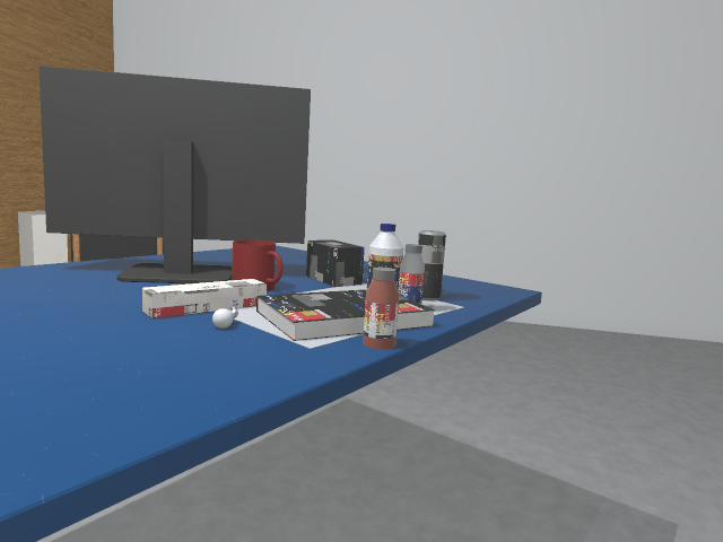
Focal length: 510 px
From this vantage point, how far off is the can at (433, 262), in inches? 38.9
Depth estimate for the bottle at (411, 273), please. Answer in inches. 35.2
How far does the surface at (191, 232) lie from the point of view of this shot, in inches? 42.0
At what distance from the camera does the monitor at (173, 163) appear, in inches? 40.7
